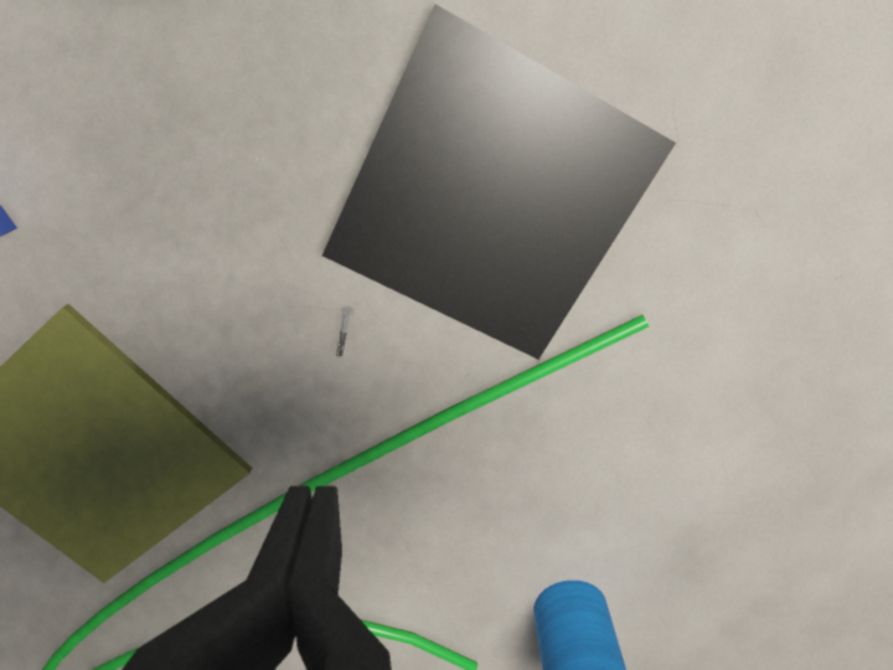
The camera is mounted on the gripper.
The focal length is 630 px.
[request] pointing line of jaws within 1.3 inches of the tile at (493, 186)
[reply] no
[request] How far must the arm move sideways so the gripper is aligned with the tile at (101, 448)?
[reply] left: 12 centimeters
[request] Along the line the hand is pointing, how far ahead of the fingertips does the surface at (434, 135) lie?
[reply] approx. 12 centimeters
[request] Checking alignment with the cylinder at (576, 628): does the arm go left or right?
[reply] right
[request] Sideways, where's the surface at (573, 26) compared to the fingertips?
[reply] right: 7 centimeters
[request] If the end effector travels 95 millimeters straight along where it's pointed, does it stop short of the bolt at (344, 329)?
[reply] yes
